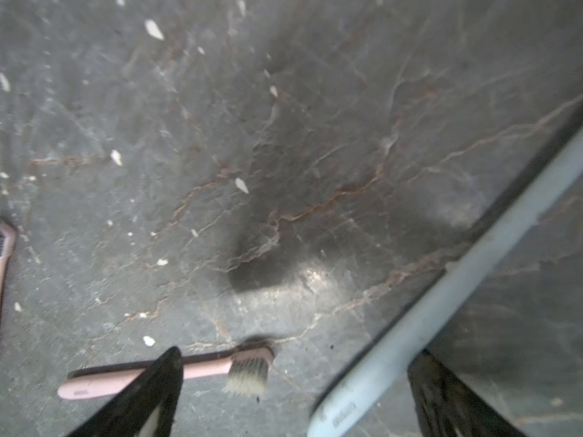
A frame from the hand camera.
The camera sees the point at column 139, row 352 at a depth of 15.1 centimeters.
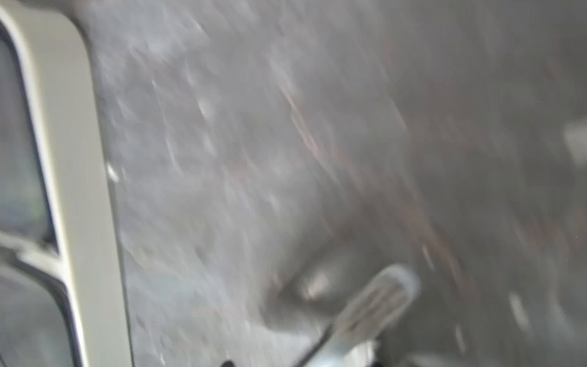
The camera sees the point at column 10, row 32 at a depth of 9.0 centimeters.
